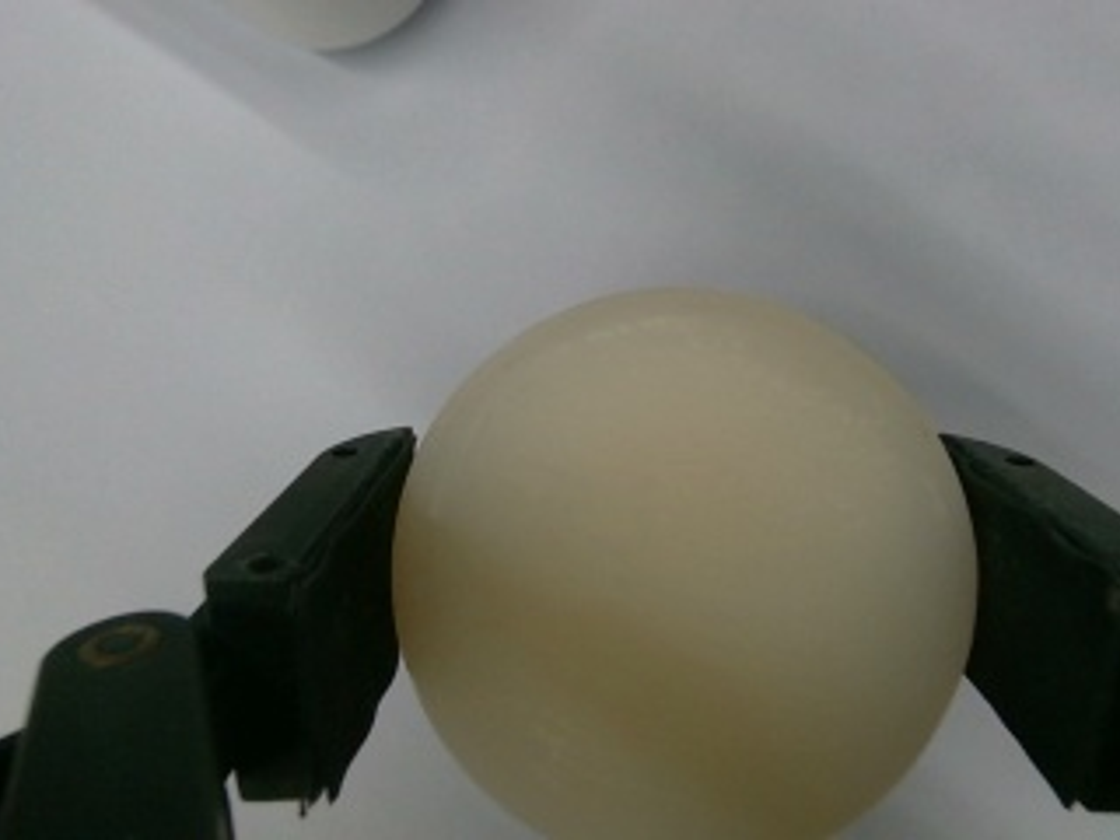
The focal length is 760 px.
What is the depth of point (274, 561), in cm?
6.7
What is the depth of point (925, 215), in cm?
13.7
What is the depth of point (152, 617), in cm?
6.7
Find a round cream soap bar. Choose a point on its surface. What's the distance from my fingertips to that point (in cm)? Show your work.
Where the fingertips would meet: pixel (654, 463), depth ≈ 11.2 cm
Round cream soap bar: pixel (684, 554), depth ≈ 7.6 cm
Forward = object depth - fingertip depth = 7.6 - 11.2 = -3.6 cm
Right of the fingertips ≈ 0.0 cm
Down from the fingertips ≈ 0.7 cm
Distance = √(forward² + right² + down²) = √((-3.6)² + 0.0² + 0.7²) = 3.7 cm
